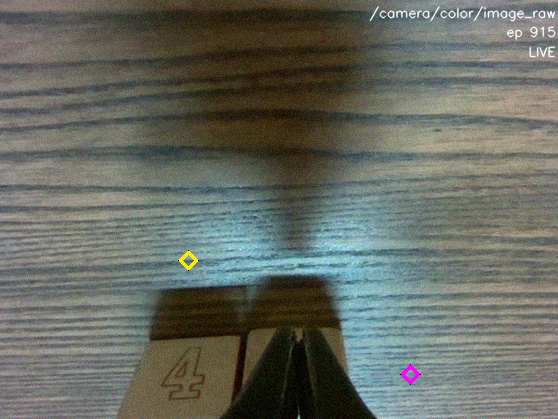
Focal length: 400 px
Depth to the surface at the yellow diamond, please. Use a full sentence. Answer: From where the picture was taken, the surface at the yellow diamond is about 115 mm away.
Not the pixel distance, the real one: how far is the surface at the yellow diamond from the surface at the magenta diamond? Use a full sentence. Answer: The surface at the yellow diamond and the surface at the magenta diamond sit about 85 mm from each other.
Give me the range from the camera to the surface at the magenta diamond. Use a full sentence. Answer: From the lens, the surface at the magenta diamond is about 134 mm away.
